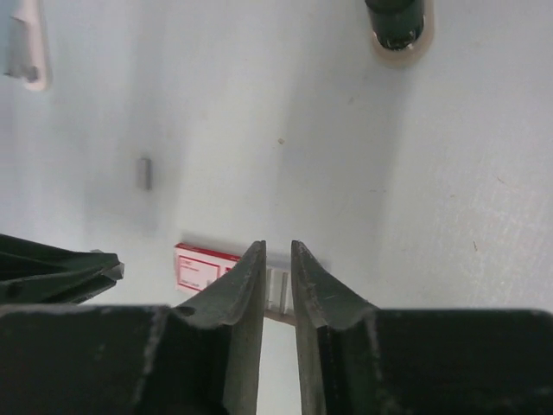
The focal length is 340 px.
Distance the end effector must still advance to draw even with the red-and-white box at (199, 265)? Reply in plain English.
I'd say 5.9 cm.
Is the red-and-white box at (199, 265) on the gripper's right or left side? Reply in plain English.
Confirmed: left.
